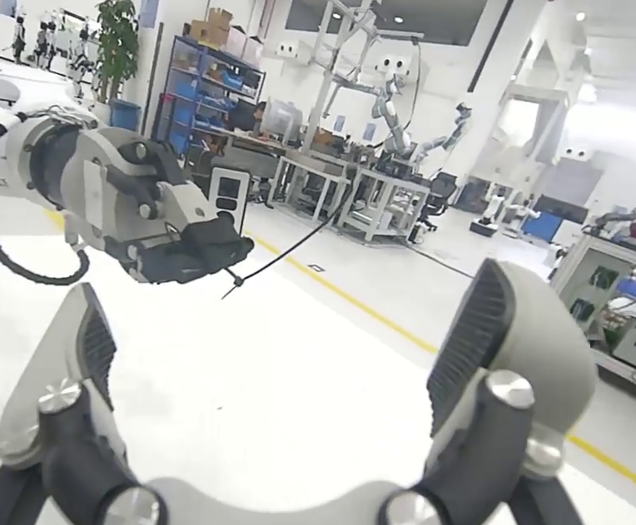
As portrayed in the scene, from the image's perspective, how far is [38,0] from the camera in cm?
560.8

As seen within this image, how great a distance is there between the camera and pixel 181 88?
16.103ft

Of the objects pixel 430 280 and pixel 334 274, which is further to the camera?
pixel 430 280

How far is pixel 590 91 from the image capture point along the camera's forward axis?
629.4 cm

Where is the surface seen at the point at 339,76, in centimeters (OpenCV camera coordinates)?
(22.8, -230.8, 460.6)

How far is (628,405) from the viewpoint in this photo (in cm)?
264.6

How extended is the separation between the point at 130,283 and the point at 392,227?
436.9 centimetres

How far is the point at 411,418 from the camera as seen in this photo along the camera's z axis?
536mm

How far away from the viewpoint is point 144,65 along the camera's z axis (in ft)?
16.48

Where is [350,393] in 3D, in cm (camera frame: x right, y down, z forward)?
(4.1, 18.6, 53.5)

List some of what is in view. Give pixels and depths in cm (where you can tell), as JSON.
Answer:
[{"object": "table", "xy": [294, 380], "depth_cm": 51.1}, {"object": "tie", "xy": [239, 282]}]

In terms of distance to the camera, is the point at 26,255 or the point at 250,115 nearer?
the point at 26,255

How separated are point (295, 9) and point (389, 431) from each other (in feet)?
27.30

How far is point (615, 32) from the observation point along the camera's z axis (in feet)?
20.38

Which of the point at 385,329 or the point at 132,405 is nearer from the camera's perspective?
the point at 132,405

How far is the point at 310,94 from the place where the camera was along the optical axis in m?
6.36

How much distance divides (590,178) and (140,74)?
281.21 inches

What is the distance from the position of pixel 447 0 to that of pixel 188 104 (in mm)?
4866
